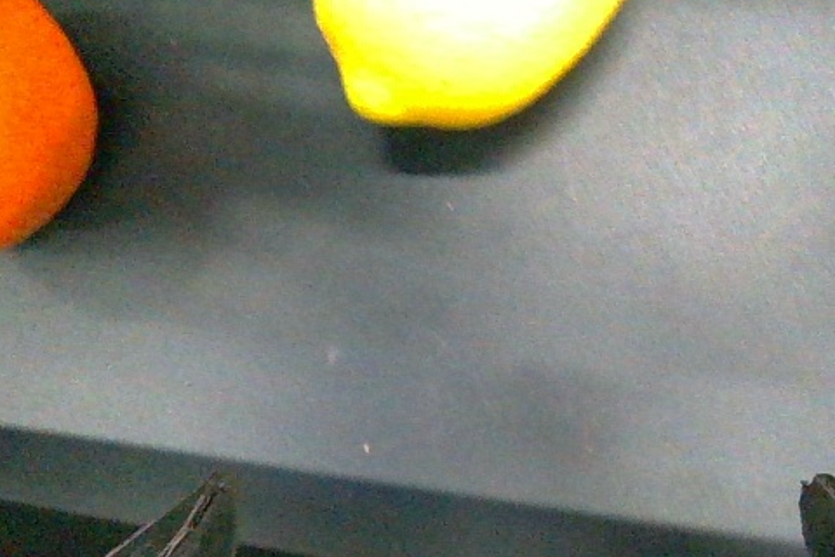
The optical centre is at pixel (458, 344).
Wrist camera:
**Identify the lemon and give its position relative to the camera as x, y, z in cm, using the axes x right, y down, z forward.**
0.4, -7.0, 14.2

